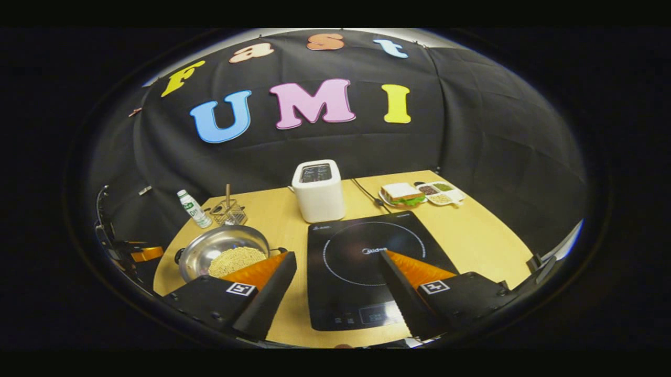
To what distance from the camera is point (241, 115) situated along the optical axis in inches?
22.69

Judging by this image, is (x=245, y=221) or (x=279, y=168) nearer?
(x=245, y=221)

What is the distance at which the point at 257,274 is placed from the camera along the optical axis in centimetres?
9.4

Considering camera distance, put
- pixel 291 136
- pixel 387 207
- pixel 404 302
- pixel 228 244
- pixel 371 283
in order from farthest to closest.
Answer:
pixel 291 136 > pixel 387 207 > pixel 228 244 > pixel 371 283 > pixel 404 302

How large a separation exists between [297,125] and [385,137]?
44.1cm

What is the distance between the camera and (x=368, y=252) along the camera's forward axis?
0.985 ft

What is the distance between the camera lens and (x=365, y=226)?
37.6 cm

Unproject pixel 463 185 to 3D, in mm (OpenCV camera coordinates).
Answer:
(832, -119, 757)

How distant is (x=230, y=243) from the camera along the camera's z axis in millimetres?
360

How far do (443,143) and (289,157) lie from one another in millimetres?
952

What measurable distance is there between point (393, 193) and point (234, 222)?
56.3cm

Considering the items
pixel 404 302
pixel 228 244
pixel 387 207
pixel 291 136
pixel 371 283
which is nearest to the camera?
pixel 404 302

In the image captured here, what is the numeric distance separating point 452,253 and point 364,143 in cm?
67.1

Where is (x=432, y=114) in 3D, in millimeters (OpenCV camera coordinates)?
(581, -591, 660)

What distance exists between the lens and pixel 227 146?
2.111 ft

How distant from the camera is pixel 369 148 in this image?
75.8cm

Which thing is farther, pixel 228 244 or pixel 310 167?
pixel 310 167

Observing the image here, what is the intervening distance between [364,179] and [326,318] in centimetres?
65.4

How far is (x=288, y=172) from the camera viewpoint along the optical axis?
31.09 inches

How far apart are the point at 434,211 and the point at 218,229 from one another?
690mm

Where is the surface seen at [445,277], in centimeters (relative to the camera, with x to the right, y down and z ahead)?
(7.7, 6.1, 7.5)

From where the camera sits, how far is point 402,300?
0.08m

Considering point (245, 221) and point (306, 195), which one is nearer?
point (306, 195)
